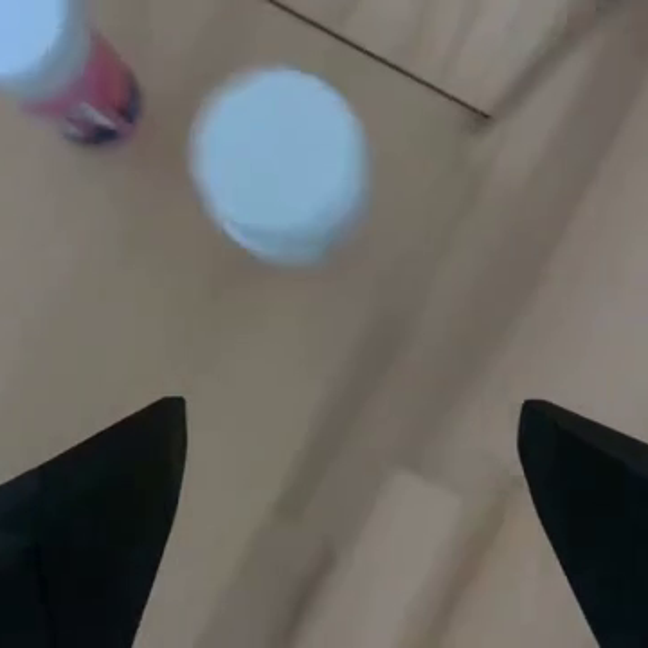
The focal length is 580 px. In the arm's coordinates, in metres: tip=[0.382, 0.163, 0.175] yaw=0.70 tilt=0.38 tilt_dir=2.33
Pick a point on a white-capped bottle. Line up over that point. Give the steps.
White-capped bottle: pixel (279, 162)
Where the gripper would land: (344, 380)
Offset right in the image ≈ -0.019 m
Offset up in the image ≈ 0.063 m
Image right, in the arm's axes = (cos(yaw), sin(yaw)) = (cos(0.70), sin(0.70)) = (0.765, 0.644)
Image up, in the arm's axes = (-sin(yaw), cos(yaw)) = (-0.644, 0.765)
Move = offset right · image right + offset up · image up = -0.019 · (0.765, 0.644) + 0.063 · (-0.644, 0.765) = (-0.055, 0.036) m
Goal = tip + move = (0.382, 0.163) + (-0.055, 0.036) = (0.327, 0.199) m
Length of the move = √((-0.055)² + 0.036²) = 0.066 m
Lined up already (within 0.02 m)? 0.066 ≥ 0.02, so no
